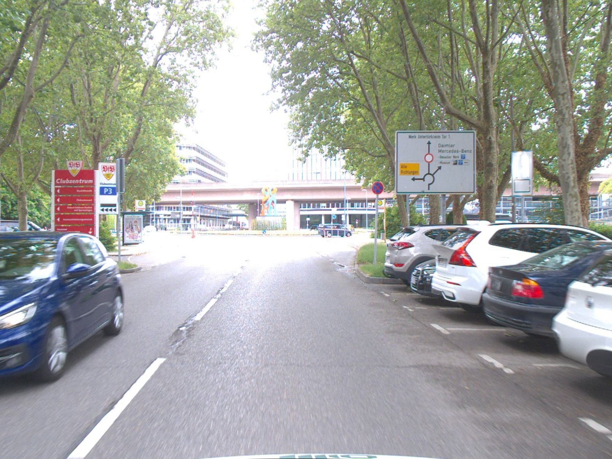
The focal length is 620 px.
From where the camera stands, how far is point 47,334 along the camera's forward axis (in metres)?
6.20

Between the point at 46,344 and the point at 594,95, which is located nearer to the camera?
the point at 46,344

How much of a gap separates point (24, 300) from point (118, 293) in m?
2.48

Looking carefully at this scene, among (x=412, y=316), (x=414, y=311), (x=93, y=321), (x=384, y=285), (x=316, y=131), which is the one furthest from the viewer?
(x=316, y=131)

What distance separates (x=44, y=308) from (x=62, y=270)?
0.96 meters

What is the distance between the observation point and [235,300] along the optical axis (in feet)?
43.2

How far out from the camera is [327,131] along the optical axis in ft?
132

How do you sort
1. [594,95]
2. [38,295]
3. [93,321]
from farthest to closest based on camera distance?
[594,95]
[93,321]
[38,295]

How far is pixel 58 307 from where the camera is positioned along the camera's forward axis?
6.39 meters

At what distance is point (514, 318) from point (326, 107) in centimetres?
2775

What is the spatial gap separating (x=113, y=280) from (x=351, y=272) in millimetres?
13426

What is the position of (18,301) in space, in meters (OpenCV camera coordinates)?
(-2.89, 0.69, 6.18)

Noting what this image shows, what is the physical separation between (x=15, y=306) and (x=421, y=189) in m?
15.1

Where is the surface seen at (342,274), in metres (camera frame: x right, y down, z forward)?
(1.19, 1.41, 20.10)

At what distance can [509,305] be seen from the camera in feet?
26.3

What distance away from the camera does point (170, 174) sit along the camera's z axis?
73.6 m

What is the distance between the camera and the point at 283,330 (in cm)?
926

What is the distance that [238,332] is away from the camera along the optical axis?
896 centimetres

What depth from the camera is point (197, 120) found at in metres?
37.7

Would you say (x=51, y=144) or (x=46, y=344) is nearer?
(x=46, y=344)

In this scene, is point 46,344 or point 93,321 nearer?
point 46,344

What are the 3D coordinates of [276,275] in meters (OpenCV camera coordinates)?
(-0.93, 1.40, 19.58)

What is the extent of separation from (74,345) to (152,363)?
2.86ft
